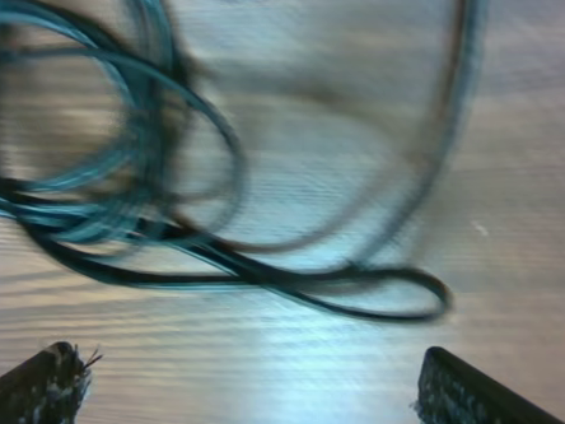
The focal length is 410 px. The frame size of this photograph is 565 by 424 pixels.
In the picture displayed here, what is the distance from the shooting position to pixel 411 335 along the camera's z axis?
0.651 feet

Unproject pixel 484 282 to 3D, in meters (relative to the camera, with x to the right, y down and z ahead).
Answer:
(0.086, 0.030, 0.181)

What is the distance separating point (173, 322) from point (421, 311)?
122 millimetres

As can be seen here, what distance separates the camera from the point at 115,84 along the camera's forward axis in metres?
0.155

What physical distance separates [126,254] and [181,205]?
0.041m

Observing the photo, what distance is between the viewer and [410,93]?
14.8 centimetres

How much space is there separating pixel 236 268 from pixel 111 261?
0.062 metres

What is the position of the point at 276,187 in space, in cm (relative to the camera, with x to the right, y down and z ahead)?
(-0.3, -1.0, 16.9)

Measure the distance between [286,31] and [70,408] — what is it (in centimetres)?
12.7

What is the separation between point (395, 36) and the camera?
139mm

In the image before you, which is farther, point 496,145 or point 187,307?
point 187,307

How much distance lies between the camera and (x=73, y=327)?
0.724 feet

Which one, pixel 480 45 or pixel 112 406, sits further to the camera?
pixel 112 406

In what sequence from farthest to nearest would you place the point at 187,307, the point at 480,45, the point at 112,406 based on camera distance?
the point at 112,406
the point at 187,307
the point at 480,45

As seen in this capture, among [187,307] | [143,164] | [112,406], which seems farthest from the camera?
[112,406]

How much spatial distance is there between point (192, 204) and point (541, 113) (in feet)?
0.442

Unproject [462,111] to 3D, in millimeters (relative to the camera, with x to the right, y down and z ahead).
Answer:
(63, -35, 149)

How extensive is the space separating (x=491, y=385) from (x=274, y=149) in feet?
0.362

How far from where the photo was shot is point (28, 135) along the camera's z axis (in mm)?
168

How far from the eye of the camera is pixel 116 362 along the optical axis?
0.230 meters

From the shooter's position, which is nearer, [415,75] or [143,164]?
[415,75]

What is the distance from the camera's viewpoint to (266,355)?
214 mm

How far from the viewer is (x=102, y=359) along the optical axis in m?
0.230
